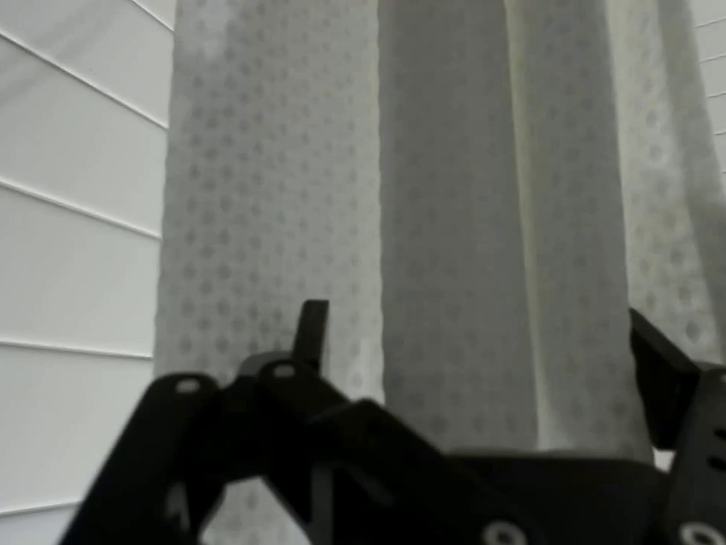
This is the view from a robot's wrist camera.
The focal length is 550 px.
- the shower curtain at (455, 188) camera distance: 15.9 cm.
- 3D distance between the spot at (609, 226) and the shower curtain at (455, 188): 4.3 cm.
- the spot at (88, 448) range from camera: 34.2 cm.
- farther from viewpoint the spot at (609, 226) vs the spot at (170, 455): The spot at (609, 226).
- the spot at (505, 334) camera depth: 15.1 cm.
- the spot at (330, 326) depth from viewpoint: 17.1 cm.
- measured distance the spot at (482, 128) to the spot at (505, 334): 6.1 cm.
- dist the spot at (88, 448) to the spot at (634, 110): 34.3 cm.
